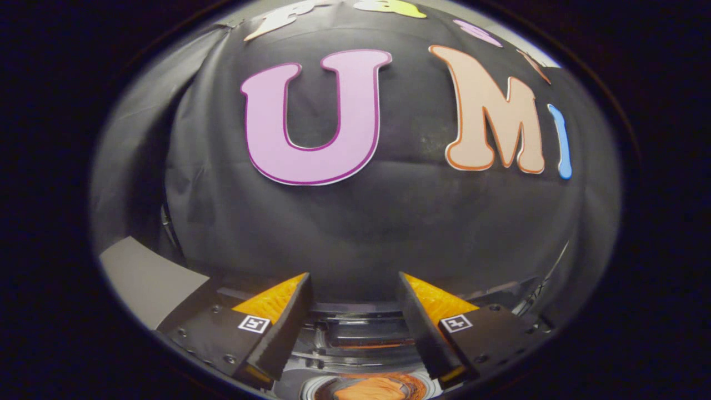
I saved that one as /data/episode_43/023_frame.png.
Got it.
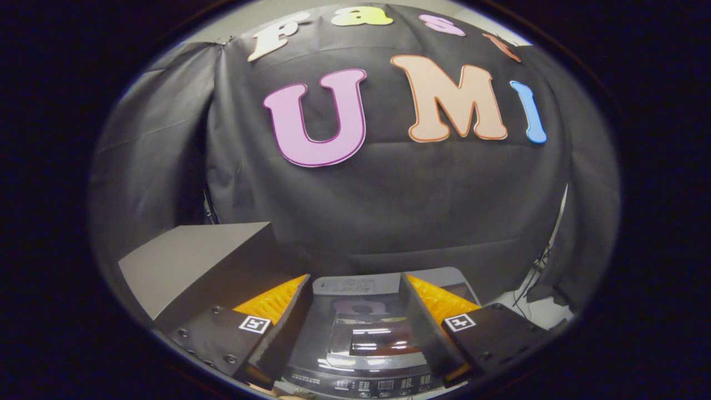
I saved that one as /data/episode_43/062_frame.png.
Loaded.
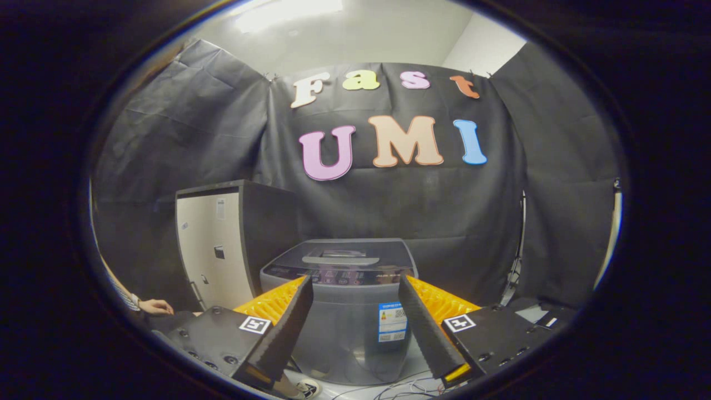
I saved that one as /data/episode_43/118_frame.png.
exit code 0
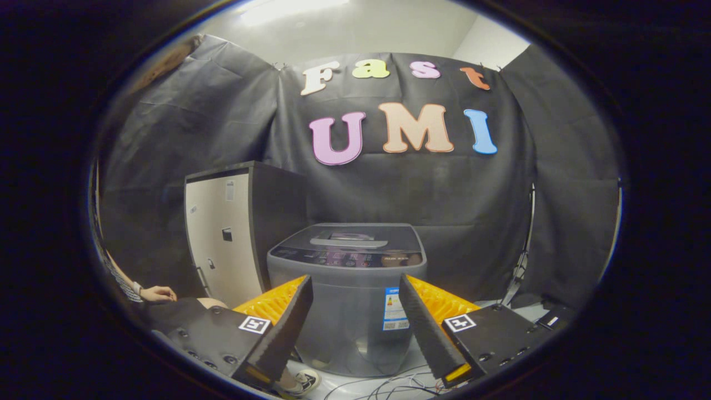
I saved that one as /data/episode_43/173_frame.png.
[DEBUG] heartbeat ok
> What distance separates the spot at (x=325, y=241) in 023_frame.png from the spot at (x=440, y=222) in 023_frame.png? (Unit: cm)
20
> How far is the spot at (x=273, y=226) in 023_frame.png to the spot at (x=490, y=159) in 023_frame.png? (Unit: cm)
42
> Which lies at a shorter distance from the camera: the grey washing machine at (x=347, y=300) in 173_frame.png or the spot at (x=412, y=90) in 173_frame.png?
grey washing machine at (x=347, y=300) in 173_frame.png
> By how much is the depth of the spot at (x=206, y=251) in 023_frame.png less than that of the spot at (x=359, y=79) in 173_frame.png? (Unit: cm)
38
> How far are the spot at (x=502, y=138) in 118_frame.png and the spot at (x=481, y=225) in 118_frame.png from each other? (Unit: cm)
52
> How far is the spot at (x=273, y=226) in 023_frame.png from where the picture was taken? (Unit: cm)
30
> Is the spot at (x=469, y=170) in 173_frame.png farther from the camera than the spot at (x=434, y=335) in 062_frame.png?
yes
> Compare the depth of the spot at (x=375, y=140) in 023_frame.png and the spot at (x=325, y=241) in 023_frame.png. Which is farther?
spot at (x=325, y=241) in 023_frame.png
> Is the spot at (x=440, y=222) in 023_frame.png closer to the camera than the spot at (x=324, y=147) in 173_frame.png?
yes
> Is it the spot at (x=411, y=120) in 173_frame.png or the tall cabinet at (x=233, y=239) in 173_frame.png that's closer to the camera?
tall cabinet at (x=233, y=239) in 173_frame.png
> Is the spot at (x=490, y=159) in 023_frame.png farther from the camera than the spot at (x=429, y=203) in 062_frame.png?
no
